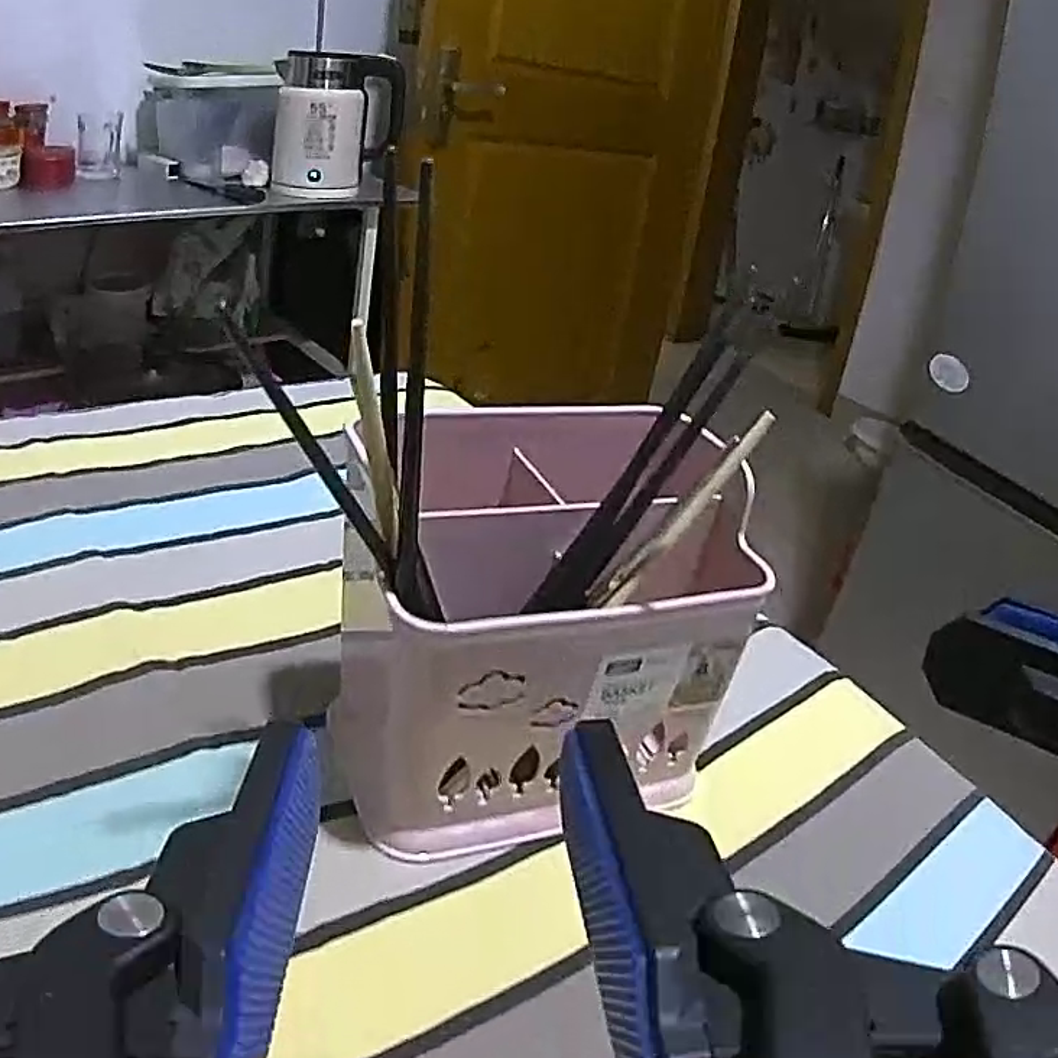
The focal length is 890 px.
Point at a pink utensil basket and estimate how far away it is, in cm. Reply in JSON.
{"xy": [453, 714], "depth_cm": 29.4}
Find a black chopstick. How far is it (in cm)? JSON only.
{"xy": [380, 551], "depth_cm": 27.9}
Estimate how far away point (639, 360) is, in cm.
218.9
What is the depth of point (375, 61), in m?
1.287
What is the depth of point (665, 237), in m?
2.029
